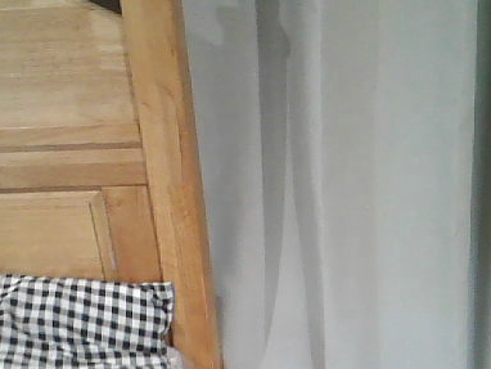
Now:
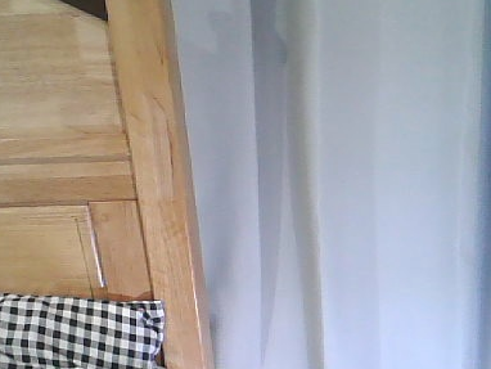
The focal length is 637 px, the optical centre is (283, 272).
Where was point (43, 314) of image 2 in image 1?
[58, 294]
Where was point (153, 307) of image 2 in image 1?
[162, 289]
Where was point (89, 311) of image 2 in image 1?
[101, 292]
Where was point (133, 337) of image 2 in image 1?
[143, 317]
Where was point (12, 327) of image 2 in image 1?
[28, 306]
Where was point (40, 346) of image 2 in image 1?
[55, 324]
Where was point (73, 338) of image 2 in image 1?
[87, 318]
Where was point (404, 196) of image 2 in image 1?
[402, 184]
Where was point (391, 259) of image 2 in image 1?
[390, 245]
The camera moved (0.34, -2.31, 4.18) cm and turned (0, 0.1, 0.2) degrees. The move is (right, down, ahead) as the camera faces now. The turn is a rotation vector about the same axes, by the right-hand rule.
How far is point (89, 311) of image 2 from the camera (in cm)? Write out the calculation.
Match in image 1: (101, 292)
Lens distortion: small
With the camera's turn undone = (101, 292) rotated by (0, -0.1, -0.2) degrees = (100, 293)
Shift in y = 293 − 311 = -18 px
Pixels from centre = 293 − 272 = 21 px
Depth = (focal length × move down − pixels from centre × move ahead) ÷ shift = (637 × (-2.31) − 21 × 4.18) ÷ (-18) = (-1471.47 − 87.78) ÷ (-18) = -1559.25 ÷ (-18) = 86.6 cm
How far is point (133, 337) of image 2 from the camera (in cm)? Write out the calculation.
Match in image 1: (143, 317)
Lens distortion: small
With the camera's turn undone = (143, 317) rotated by (0, -0.1, -0.2) degrees = (142, 318)
Shift in y = 318 − 337 = -19 px
Pixels from centre = 318 − 272 = 46 px
Depth = (focal length × move down − pixels from centre × move ahead) ÷ shift = (637 × (-2.31) − 46 × 4.18) ÷ (-19) = (-1471.47 − 192.28) ÷ (-19) = -1663.75 ÷ (-19) = 87.6 cm
